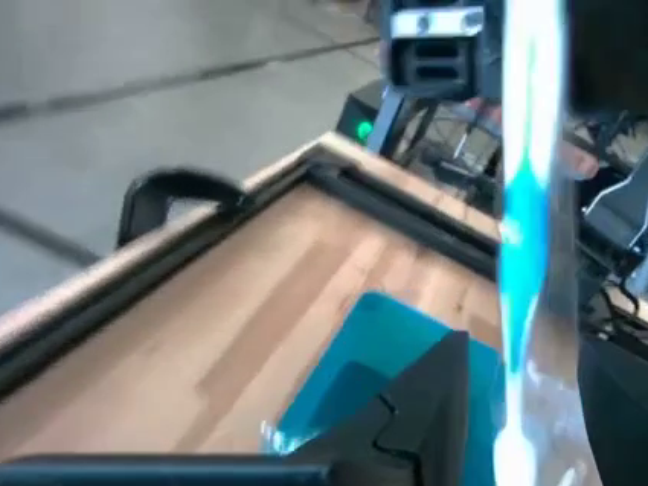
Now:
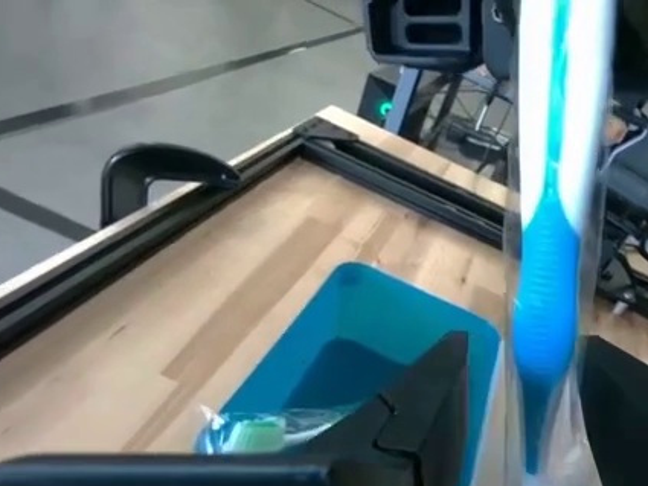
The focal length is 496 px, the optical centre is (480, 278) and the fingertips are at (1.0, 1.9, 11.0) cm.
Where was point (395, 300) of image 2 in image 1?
[406, 326]
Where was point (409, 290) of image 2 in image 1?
[417, 317]
